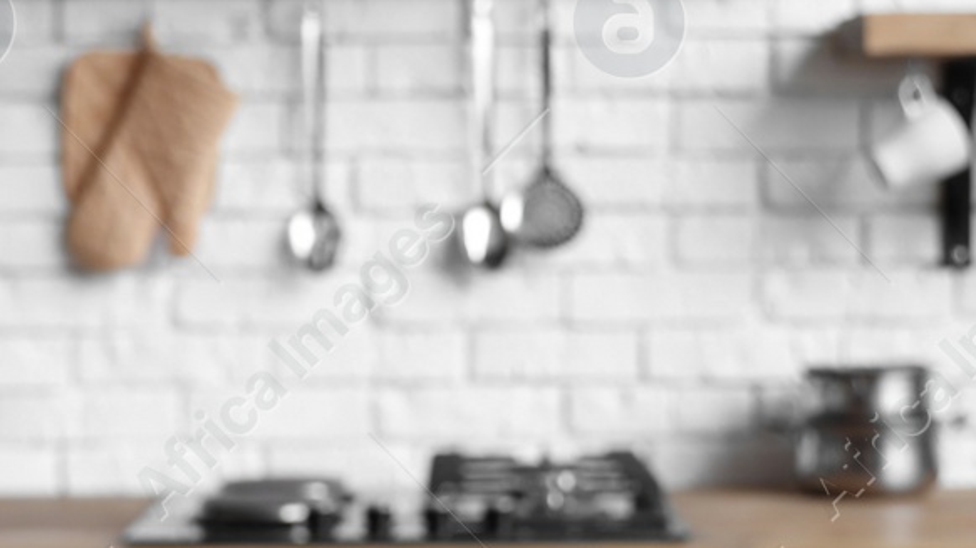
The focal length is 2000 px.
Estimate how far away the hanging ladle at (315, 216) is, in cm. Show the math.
Edges: (313, 9), (311, 272)
Physical span ≈ 39.5 cm
Apparent span = sqrt((313 - 311)^2 + (272 - 9)^2) = 263 px
Distance = focal length * physical span / apparent span = 2000 * 39.5 / 263 = 300.4 cm
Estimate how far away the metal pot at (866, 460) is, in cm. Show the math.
Edges: (794, 456), (937, 456)
Physical span ≈ 19.7 cm
Apparent span = 937 - 794 = 143 px
Distance = focal length * physical span / apparent span = 2000 * 19.7 / 143 = 275.5 cm
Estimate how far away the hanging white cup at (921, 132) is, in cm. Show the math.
Edges: (918, 73), (918, 184)
Physical span ≈ 15.5 cm
Apparent span = 184 - 73 = 111 px
Distance = focal length * physical span / apparent span = 2000 * 15.5 / 111 = 279.3 cm
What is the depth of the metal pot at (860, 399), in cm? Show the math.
Edges: (810, 393), (931, 394)
Physical span ≈ 16.6 cm
Apparent span = sqrt((931 - 810)^2 + (394 - 393)^2) = 121 px
Distance = focal length * physical span / apparent span = 2000 * 16.6 / 121 = 274.4 cm
